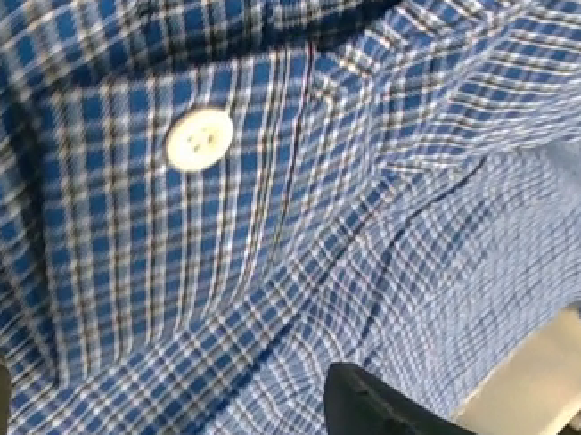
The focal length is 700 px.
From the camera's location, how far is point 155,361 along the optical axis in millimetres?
176

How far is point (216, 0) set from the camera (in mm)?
120

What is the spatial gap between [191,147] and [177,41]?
0.059 ft

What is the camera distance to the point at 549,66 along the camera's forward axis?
19.9cm

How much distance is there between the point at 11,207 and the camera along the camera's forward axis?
0.12 metres

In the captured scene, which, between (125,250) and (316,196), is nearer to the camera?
(125,250)

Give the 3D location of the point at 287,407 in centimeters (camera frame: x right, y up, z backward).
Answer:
(-0.1, -6.9, -25.1)

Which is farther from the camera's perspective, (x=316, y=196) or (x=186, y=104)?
(x=316, y=196)

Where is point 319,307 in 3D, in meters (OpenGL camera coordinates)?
(0.009, -0.029, -0.228)

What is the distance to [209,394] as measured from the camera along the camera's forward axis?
191 mm

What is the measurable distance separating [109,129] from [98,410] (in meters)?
0.09

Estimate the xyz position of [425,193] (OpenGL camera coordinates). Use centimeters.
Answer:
(4.5, 0.8, -24.8)

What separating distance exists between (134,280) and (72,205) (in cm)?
2.6

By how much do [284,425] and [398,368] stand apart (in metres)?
0.08

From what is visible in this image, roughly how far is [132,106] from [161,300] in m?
0.05

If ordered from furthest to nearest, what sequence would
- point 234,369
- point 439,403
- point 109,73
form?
point 439,403
point 234,369
point 109,73

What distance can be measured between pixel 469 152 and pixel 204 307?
109 millimetres

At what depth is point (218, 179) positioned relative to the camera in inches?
5.27

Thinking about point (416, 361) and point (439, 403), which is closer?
point (416, 361)

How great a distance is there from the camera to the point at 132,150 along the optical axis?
0.12 meters

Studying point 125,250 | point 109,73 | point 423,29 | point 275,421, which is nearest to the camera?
point 109,73

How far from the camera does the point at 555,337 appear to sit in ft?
1.76

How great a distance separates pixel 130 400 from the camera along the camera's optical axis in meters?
0.17
